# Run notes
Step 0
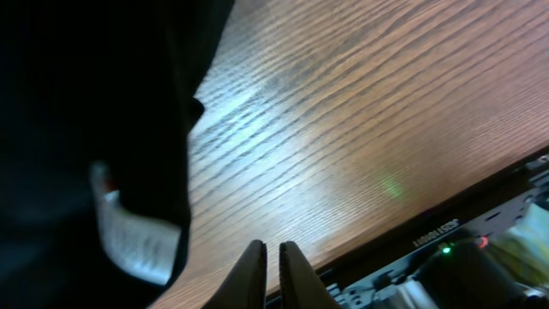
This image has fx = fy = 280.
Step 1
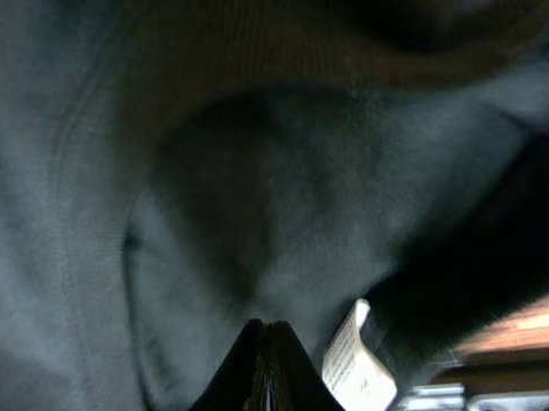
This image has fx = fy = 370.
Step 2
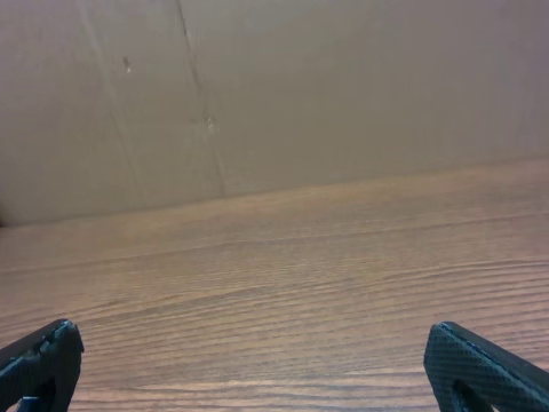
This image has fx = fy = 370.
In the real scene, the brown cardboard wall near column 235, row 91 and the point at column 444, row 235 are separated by 35.2 cm, point to point.
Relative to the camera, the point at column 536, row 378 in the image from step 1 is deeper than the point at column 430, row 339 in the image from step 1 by 7.1 cm.
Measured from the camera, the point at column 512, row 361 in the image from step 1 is 21.0 cm away.
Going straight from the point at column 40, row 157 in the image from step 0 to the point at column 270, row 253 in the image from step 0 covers 16.4 cm.
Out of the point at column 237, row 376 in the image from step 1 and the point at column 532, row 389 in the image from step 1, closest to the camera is the point at column 237, row 376 in the image from step 1.
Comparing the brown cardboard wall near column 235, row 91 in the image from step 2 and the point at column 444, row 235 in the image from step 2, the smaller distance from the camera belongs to the point at column 444, row 235 in the image from step 2.
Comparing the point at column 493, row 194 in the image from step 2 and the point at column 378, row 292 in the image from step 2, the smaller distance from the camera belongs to the point at column 378, row 292 in the image from step 2.
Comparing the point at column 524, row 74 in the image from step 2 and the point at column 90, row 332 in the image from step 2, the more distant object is the point at column 524, row 74 in the image from step 2.
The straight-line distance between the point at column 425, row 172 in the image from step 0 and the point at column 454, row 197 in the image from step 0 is 7.0 cm.
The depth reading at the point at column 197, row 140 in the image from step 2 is 59.6 cm.
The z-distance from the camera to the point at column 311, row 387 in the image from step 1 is 6.0 cm.
